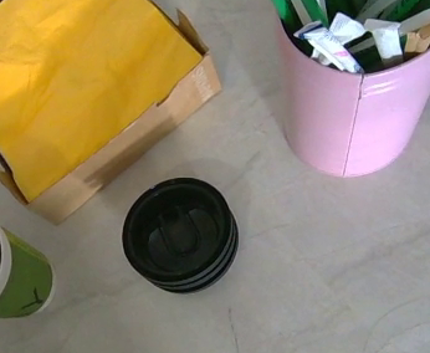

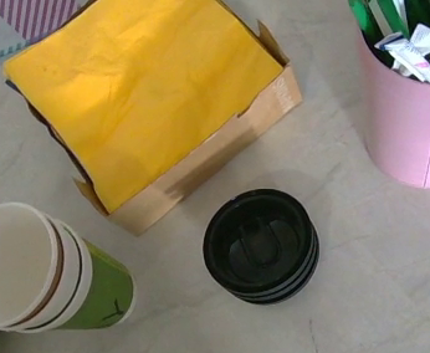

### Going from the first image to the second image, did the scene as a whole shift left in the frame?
no

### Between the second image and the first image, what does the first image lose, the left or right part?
left

